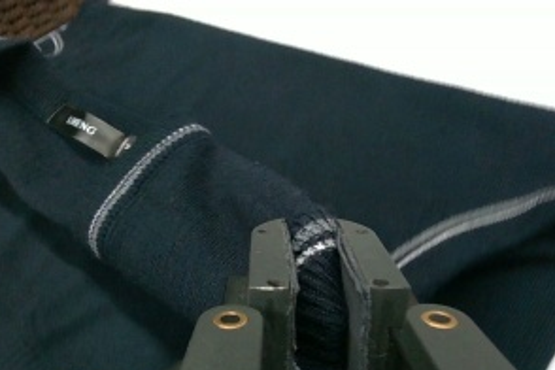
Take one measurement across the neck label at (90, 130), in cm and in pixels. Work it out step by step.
Actual size ≈ 1.7 cm
Edge pixels: (83, 144), (98, 117)
Size in the image = √((98 - 83)² + (144 - 117)²) = 31 px
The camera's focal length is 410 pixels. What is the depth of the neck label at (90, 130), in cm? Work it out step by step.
Depth = focal length × actual size / size in the image = 410 × 1.7 / 31 = 22.5 cm
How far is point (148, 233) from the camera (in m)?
0.164
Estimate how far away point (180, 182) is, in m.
0.171
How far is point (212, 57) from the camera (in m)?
0.350
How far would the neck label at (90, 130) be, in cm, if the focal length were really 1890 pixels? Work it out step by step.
Depth = focal length × actual size / size in the image = 1890 × 1.7 / 31 = 103.6 cm
